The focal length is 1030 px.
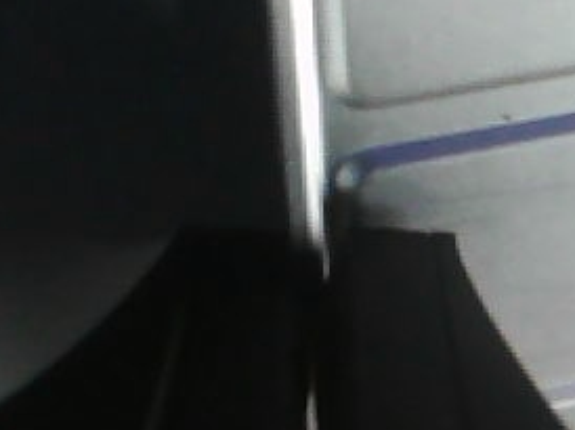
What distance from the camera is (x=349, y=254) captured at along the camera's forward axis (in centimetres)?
11.0

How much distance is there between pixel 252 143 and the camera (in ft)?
0.414

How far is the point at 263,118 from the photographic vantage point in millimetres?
125

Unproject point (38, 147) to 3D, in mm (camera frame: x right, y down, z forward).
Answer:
(-30, -8, 124)

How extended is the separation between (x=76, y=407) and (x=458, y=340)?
3.4 centimetres

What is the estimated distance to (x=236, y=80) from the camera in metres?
0.123

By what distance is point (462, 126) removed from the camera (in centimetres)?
12.3

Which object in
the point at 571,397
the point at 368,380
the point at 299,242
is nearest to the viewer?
the point at 368,380

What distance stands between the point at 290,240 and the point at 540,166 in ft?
0.112

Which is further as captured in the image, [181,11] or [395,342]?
[181,11]

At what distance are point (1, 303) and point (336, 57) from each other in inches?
2.06

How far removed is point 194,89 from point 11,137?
0.073 feet

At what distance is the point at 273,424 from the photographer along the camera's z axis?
85 mm

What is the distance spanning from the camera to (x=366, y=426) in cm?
8.2

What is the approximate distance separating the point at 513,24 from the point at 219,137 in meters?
0.037

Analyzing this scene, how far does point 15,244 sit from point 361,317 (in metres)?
0.052

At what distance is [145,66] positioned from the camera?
0.121 m

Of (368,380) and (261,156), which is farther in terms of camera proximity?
(261,156)

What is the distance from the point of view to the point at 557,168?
0.417 ft

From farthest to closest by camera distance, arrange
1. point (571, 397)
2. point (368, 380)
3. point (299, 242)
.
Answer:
point (571, 397)
point (299, 242)
point (368, 380)

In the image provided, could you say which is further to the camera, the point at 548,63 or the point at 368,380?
the point at 548,63

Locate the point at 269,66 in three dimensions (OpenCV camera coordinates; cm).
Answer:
(-0.2, -1.7, 12.1)

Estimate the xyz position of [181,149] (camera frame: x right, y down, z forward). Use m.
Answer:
(-0.013, -0.008, 0.126)
